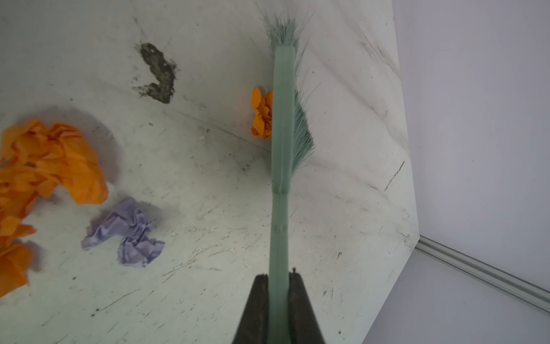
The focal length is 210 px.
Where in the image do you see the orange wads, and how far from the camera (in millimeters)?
[41, 163], 97 millimeters

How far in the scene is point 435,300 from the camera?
515mm

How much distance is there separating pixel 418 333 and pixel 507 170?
383 millimetres

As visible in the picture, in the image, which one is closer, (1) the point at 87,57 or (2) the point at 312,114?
(1) the point at 87,57

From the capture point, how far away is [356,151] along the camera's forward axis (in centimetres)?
28.1

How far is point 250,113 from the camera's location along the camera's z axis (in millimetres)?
174

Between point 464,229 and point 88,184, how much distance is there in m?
0.629

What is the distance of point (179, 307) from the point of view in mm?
178

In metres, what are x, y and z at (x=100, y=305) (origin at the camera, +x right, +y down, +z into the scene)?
(-0.114, 0.082, 0.143)

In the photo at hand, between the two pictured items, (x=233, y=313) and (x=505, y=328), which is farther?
(x=505, y=328)

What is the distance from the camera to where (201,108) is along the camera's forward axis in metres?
0.150

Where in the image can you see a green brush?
(282,144)

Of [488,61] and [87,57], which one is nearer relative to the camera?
[87,57]

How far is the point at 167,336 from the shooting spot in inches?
7.01

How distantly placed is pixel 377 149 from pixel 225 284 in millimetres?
260

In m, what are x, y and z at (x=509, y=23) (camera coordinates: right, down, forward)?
(0.250, -0.149, 0.220)

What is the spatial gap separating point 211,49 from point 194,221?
11.9cm

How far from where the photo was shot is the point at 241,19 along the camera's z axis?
0.151m

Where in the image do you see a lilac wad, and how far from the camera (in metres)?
[126, 233], 0.127 metres

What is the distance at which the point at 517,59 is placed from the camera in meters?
0.235
